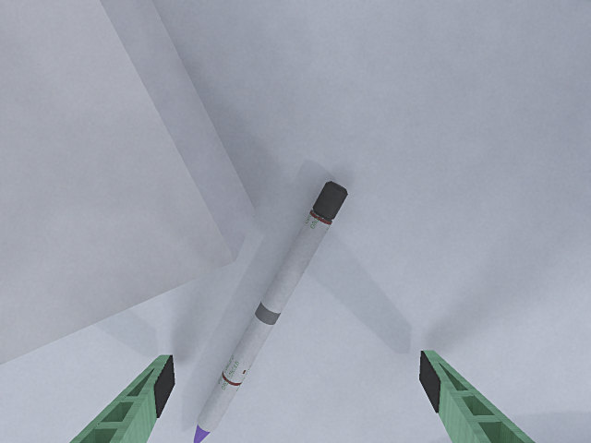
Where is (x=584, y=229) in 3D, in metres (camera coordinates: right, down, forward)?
(0.090, 0.002, 0.129)

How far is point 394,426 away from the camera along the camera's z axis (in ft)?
0.48

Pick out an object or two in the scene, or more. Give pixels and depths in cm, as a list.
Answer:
- pen (271, 306): 12.7 cm
- block (102, 169): 7.9 cm

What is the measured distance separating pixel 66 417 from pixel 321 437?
9.0 cm

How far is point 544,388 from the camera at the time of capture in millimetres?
143

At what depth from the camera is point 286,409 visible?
14.5 centimetres

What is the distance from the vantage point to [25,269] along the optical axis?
8.4cm

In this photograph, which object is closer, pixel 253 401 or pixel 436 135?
pixel 436 135

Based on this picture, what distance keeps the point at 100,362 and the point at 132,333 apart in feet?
0.05

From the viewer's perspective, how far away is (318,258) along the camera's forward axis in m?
0.13

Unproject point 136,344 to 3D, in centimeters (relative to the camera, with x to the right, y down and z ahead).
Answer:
(-5.3, 4.1, 13.8)

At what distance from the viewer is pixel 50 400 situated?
0.14 meters

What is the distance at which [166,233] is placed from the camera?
82mm

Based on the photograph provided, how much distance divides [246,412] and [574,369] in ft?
0.37

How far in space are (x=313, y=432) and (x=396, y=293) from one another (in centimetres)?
5.9

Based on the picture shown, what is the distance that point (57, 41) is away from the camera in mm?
73

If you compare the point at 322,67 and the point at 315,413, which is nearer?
the point at 322,67
